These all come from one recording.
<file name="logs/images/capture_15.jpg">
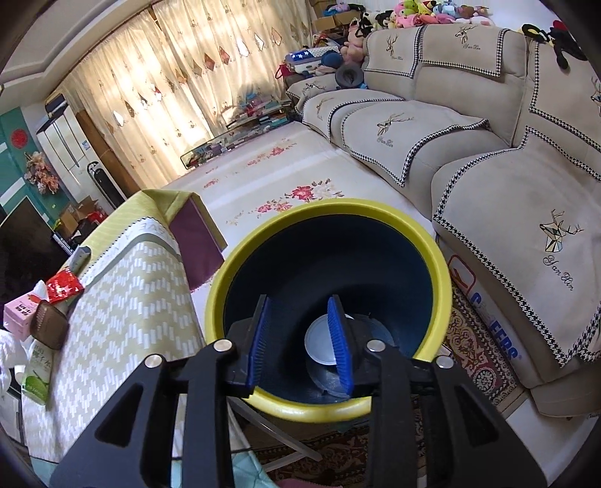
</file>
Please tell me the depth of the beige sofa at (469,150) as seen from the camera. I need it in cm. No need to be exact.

62 cm.

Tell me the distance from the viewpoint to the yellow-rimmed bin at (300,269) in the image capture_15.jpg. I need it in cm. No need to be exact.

31 cm.

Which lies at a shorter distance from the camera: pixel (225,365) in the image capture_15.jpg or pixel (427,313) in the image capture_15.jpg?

Pixel (225,365) in the image capture_15.jpg.

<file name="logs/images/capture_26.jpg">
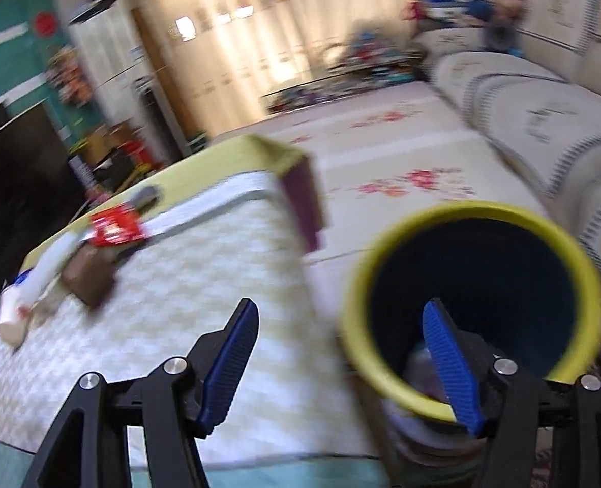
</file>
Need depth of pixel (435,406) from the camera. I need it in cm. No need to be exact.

18 cm.

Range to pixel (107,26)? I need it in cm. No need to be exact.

177 cm.

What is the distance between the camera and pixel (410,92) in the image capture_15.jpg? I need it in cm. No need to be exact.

113 cm.

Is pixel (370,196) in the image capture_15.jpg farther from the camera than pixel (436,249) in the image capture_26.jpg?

Yes.

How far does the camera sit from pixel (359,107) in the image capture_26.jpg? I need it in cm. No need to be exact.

197 cm.

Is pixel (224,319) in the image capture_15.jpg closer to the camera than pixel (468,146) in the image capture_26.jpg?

Yes.

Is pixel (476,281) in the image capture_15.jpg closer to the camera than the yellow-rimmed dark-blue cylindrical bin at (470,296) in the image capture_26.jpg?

No.

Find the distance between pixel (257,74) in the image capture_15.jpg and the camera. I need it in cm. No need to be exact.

206 cm.

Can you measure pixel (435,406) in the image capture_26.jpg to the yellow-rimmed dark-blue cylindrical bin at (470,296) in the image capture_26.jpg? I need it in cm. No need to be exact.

21 cm.

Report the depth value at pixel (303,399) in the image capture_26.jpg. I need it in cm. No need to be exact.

18 cm.

